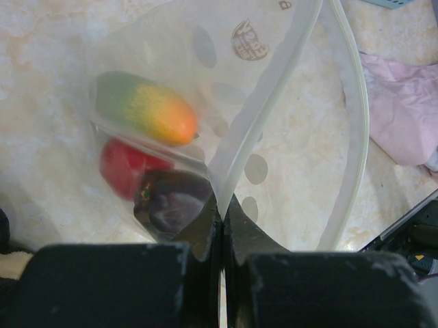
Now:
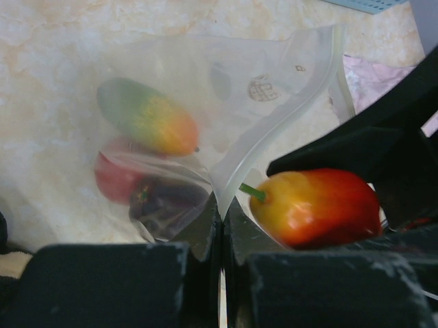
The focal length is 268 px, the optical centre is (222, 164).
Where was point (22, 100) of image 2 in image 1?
[26, 94]
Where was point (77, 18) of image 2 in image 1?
[84, 9]
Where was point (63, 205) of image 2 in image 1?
[67, 203]
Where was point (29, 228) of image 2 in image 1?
[32, 227]
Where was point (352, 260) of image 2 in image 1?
on the gripper
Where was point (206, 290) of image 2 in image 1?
on the gripper
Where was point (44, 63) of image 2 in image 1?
[49, 56]
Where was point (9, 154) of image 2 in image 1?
[12, 150]
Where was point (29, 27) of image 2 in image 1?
[34, 17]
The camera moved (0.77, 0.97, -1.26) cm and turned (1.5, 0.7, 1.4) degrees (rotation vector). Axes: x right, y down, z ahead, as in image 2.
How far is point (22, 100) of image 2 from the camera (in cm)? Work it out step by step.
In image 1: (26, 94)
Lens distortion: small
Without the rotation = (26, 94) rotated by (-1.5, -0.7, -1.4) degrees = (21, 106)
Shift in y = 106 − 100 = 6 px, too small to triangulate
Depth ≈ 30.6 cm
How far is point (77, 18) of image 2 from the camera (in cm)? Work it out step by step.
In image 1: (84, 9)
Lens distortion: small
Without the rotation = (84, 9) rotated by (-1.5, -0.7, -1.4) degrees = (78, 21)
Shift in y = 21 − 18 = 3 px, too small to triangulate
Depth ≈ 32.7 cm
